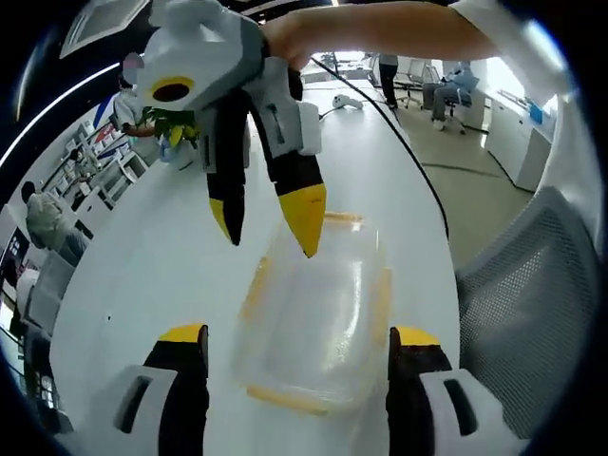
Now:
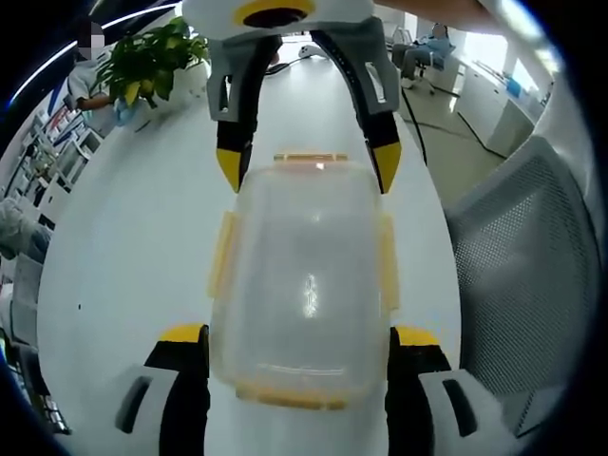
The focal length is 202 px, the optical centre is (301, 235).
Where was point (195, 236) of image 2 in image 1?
[228, 281]
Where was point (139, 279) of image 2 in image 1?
[173, 308]
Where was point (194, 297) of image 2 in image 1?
[221, 332]
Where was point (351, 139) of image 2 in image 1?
[375, 200]
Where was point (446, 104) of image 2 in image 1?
[477, 142]
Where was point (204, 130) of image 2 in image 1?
hidden
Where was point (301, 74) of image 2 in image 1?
[335, 126]
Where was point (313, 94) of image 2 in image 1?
[344, 150]
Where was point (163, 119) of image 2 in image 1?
hidden
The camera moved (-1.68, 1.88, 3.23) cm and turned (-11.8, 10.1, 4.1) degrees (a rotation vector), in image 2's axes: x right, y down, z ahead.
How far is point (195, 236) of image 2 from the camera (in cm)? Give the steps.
Match in image 1: (228, 281)
Lens distortion: too large to triangulate
Depth: about 21.8 cm
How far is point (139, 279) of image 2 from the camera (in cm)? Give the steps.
Match in image 1: (173, 308)
Lens distortion: too large to triangulate
Depth: about 19.9 cm
